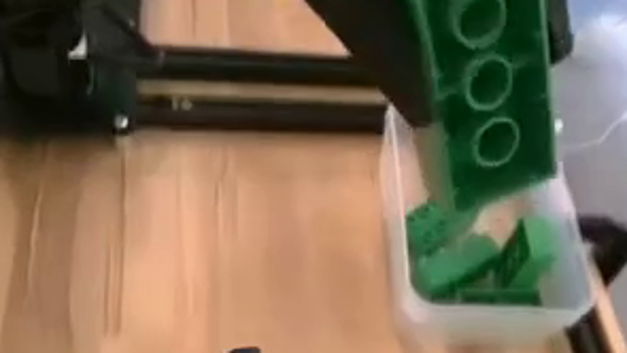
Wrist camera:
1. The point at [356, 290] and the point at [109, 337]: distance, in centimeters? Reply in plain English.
Close to 16.5 cm.
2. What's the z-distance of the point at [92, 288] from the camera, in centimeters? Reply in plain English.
The point at [92, 288] sits about 45.7 cm away.
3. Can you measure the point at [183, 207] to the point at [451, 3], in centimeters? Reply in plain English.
Just about 37.9 cm.
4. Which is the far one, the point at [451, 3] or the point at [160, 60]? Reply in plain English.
the point at [160, 60]
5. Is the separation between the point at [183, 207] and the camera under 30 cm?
Nope.
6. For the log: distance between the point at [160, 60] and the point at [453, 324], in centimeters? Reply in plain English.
Best guess: 30.8 cm.
